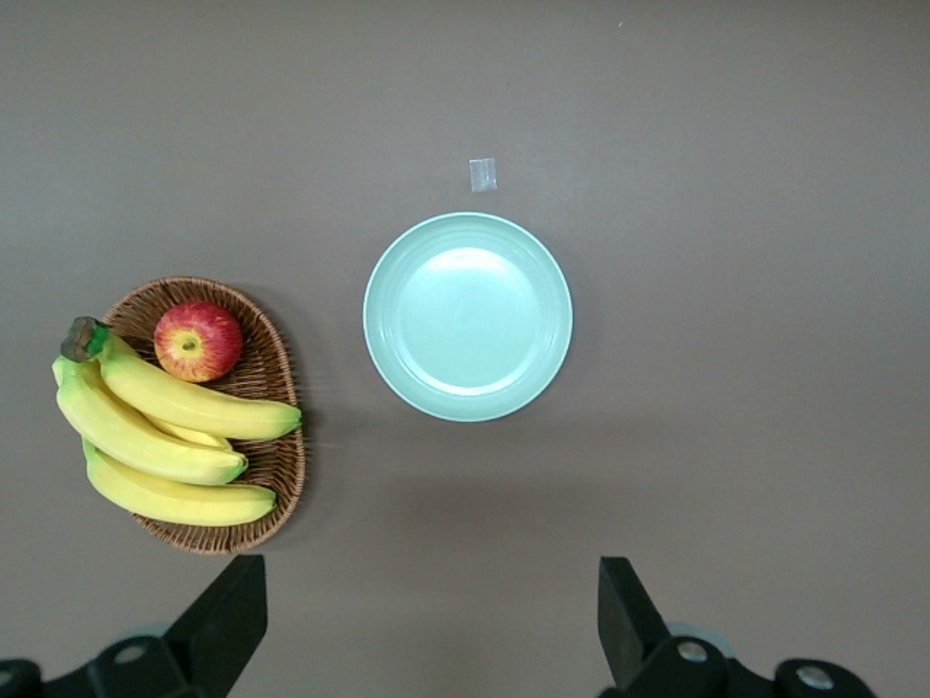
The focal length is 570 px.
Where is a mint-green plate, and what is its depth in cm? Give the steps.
Position in the image: (467, 313)
Opposite edges: (364, 317), (571, 317)
Span in pixels = 571 - 364 = 207 px
Actual span: about 19.7 cm
Depth = focal length * actual span / span in pixels = 570 * 19.7 / 207 = 54.2 cm
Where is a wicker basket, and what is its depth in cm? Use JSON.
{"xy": [259, 374], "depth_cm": 56.9}
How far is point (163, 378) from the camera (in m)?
0.51
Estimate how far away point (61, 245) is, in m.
0.57
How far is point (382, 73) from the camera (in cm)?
53.5
